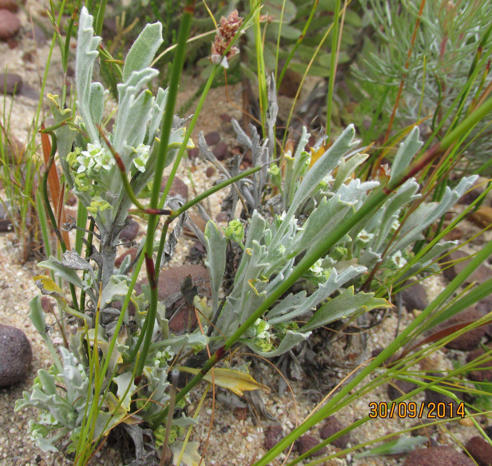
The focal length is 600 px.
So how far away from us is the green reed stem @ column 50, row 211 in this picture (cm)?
roughly 31.2 centimetres
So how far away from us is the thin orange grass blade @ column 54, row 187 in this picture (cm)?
roughly 33.4 centimetres
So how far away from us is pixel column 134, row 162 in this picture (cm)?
roughly 27.4 centimetres
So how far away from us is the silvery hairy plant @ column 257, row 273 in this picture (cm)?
roughly 30.2 centimetres
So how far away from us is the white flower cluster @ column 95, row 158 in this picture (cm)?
roughly 27.2 centimetres
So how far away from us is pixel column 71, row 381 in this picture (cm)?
roughly 30.4 centimetres
